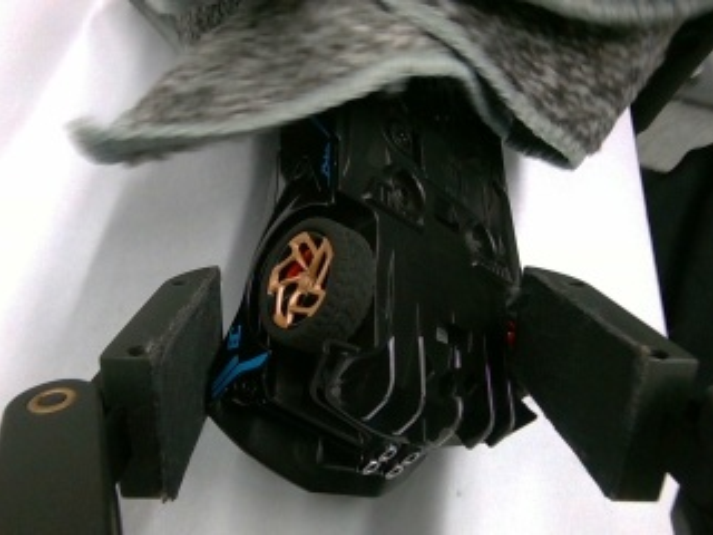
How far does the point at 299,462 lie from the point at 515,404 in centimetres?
4.3

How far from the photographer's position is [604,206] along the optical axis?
0.171 m

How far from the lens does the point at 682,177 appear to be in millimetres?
318

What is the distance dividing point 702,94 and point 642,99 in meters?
0.956

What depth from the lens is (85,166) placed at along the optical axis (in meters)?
0.139

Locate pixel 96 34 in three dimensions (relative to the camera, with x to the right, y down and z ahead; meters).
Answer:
(-0.088, -0.079, 0.157)

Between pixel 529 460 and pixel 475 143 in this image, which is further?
pixel 529 460

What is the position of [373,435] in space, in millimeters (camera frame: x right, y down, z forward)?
(2, 26, 74)

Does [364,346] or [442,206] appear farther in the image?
[442,206]

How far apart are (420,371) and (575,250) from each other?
10.8 centimetres

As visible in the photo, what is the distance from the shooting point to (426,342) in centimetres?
7.8

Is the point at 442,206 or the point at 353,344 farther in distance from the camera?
the point at 442,206

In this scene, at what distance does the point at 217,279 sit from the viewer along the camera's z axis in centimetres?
9.1

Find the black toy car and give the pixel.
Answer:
(379, 302)

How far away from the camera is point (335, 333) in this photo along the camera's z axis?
68 mm

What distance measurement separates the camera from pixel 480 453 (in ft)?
0.426

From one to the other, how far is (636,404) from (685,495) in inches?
0.49

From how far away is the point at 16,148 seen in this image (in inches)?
5.37
